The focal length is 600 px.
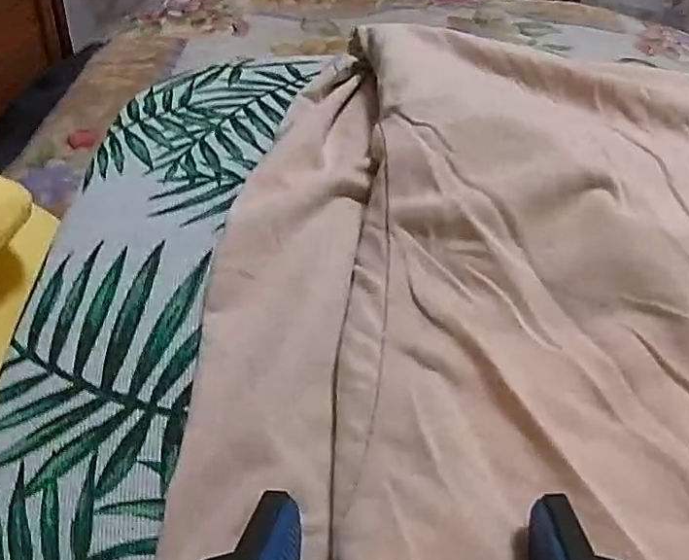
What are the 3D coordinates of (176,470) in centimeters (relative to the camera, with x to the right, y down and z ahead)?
(-3.6, 3.9, 11.9)

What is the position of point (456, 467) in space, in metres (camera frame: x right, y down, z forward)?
(0.022, 0.037, 0.113)

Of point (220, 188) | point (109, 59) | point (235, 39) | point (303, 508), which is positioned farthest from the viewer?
point (235, 39)

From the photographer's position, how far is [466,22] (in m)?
1.05

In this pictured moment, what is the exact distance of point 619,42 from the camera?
1.05 metres

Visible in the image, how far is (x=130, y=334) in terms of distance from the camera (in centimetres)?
15.3

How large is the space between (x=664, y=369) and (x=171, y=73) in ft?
2.71

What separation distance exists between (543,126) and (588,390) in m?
0.10

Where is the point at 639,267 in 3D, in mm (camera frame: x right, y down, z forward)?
(79, -5, 147)

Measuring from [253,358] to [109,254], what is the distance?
6.9 cm

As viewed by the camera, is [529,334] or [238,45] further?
[238,45]

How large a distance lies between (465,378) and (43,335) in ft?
0.38

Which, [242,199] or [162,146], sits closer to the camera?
[242,199]

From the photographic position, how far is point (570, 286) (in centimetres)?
14.4

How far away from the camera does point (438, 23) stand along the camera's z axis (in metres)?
1.04

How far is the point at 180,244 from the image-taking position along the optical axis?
17.9 centimetres

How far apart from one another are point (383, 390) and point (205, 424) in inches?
1.58

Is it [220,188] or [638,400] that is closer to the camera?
[638,400]

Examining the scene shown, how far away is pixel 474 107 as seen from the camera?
0.19 metres

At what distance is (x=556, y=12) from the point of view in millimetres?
1141

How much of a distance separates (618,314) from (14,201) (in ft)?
1.00

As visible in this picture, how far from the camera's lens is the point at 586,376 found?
12.7 centimetres

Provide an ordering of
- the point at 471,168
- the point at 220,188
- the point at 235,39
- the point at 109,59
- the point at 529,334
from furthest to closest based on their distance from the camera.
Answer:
the point at 235,39
the point at 109,59
the point at 220,188
the point at 471,168
the point at 529,334
